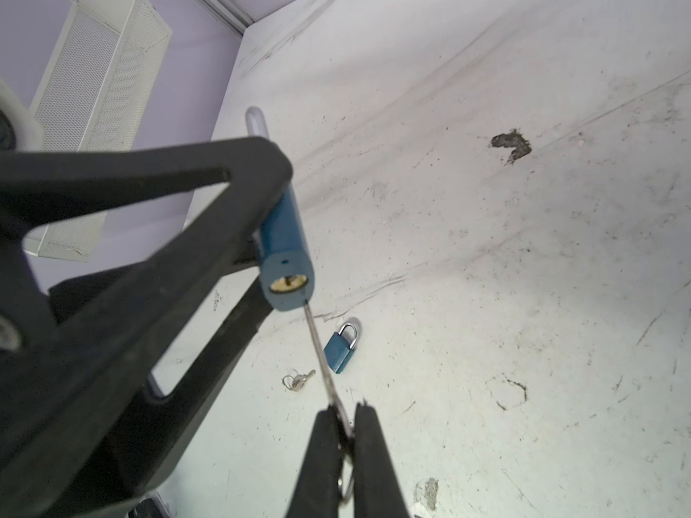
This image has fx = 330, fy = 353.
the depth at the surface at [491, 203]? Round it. That's 26 cm.
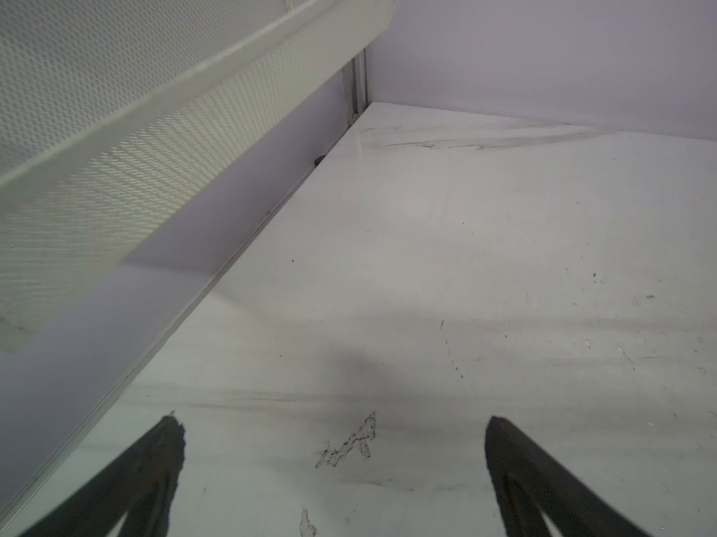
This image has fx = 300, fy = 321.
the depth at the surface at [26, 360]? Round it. That's 20 cm.
